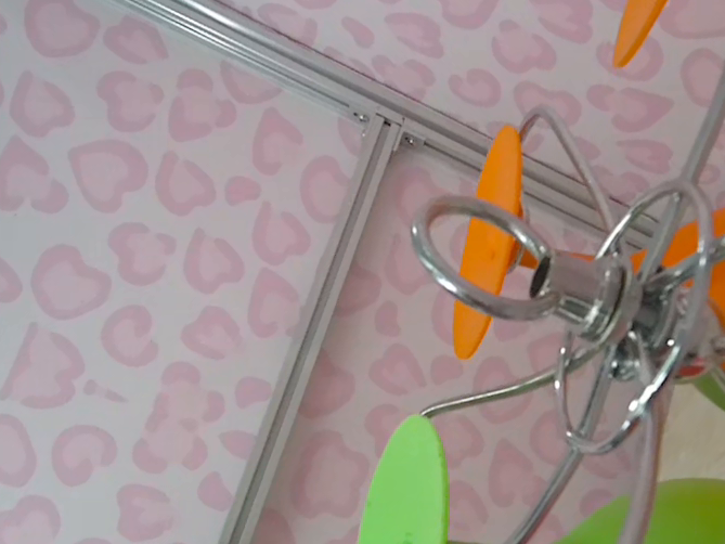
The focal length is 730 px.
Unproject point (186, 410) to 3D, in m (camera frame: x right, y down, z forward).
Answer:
(-0.175, 0.137, 0.757)

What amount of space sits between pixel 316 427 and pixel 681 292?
657 millimetres

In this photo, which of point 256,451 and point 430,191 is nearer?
point 256,451

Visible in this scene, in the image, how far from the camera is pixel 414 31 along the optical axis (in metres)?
0.759

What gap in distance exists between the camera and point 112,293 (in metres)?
0.779

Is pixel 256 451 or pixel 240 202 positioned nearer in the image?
pixel 256 451

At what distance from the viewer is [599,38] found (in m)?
0.663

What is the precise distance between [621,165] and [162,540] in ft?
1.985

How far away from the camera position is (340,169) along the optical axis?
2.784ft

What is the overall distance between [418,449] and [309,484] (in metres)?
0.565

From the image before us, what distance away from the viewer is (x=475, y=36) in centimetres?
72.6

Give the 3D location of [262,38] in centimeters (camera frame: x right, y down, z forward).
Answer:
(-9.9, -22.5, 84.0)

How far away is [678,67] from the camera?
2.132 feet

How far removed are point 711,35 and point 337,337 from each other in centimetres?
44.5

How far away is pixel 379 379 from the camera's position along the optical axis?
0.791 m

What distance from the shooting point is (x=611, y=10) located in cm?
63.0

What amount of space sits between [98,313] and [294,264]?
0.662ft

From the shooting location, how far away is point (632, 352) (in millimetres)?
144

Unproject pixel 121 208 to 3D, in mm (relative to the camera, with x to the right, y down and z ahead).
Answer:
(-242, -54, 804)

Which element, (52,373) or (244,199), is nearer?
(52,373)

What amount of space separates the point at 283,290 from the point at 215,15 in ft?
0.914
